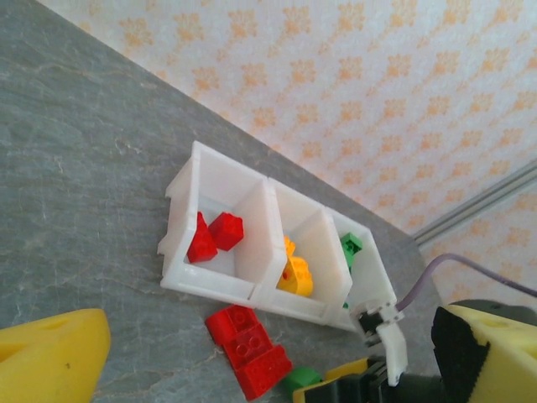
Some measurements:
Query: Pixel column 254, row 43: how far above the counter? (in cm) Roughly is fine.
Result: About 15 centimetres
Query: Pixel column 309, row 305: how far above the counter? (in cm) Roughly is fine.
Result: About 4 centimetres
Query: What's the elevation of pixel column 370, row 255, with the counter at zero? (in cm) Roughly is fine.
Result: About 7 centimetres
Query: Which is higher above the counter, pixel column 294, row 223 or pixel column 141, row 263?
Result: Pixel column 294, row 223
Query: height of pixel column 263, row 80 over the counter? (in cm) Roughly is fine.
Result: About 10 centimetres
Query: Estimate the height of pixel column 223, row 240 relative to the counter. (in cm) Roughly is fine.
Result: About 2 centimetres
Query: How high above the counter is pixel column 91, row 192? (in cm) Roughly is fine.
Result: About 0 centimetres
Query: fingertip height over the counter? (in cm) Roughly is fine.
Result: About 25 centimetres
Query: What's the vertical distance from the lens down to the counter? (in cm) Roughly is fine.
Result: About 32 centimetres
